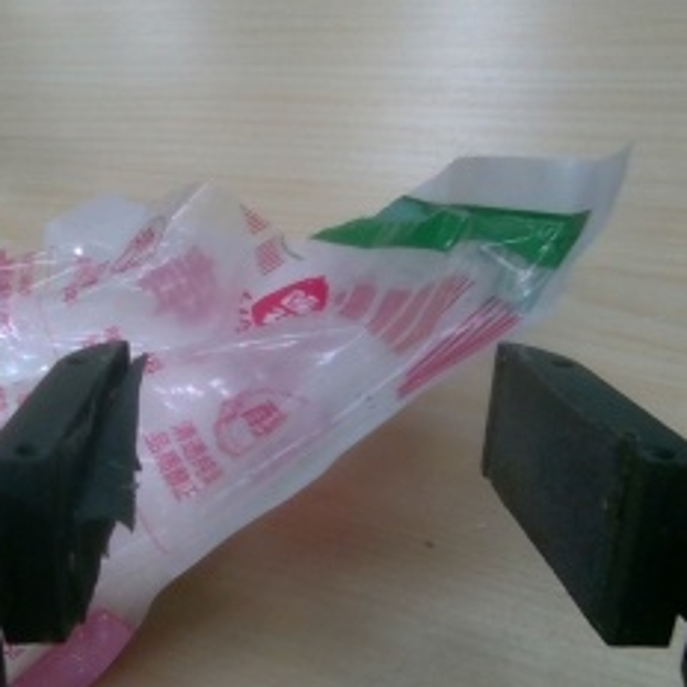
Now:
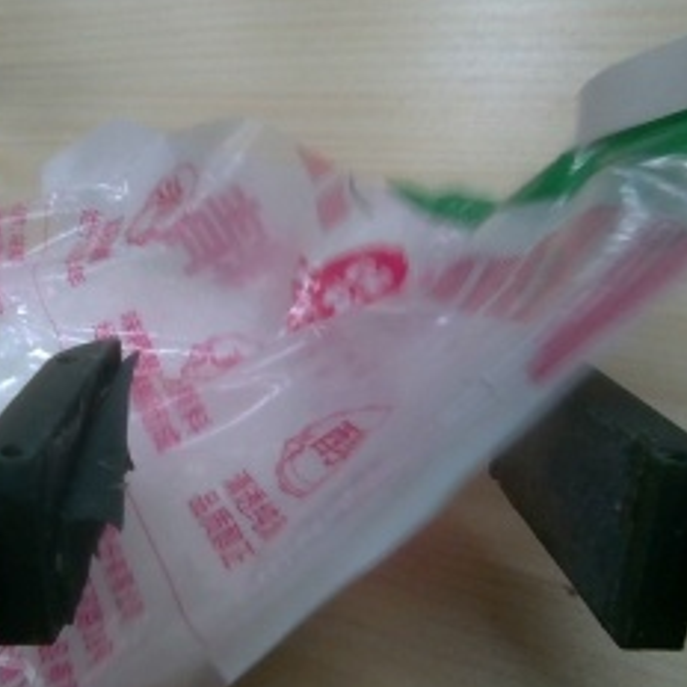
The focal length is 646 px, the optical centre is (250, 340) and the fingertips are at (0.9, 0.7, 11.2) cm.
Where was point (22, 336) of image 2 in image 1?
[26, 344]
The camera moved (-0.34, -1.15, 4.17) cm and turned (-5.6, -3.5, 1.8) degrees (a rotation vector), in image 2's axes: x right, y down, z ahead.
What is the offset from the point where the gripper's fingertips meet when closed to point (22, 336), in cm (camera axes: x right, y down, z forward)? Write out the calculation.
In image 1: (26, 344)
Lens distortion: small
Corrected for the turn = (26, 344) rotated by (5.6, 3.5, -1.8) degrees = (68, 288)
Disparity in y = 288 - 336 = -48 px
Pixels from centre = 288 - 340 = -52 px
Depth = (focal length * move down - pixels from centre * move ahead) / disparity = (646 * (-1.15) - (-52) * 4.17) / (-48) = (-742.9 - (-216.84)) / (-48) = -526.06 / (-48) = 11.0 cm
Right of the camera = (x - centre x) * depth / focal length = (22 - 250) * 11.0 / 646 = -3.9 cm
Down from the camera = (y - centre y) * depth / focal length = (336 - 340) * 11.0 / 646 = -0.1 cm
From the fingertips = (right, down, depth) - fingertips = (-3.9, -0.1, 11.0) - (0.9, 0.7, 11.2) = (-4.8, -0.8, -0.2) cm
Between the fingers? maybe
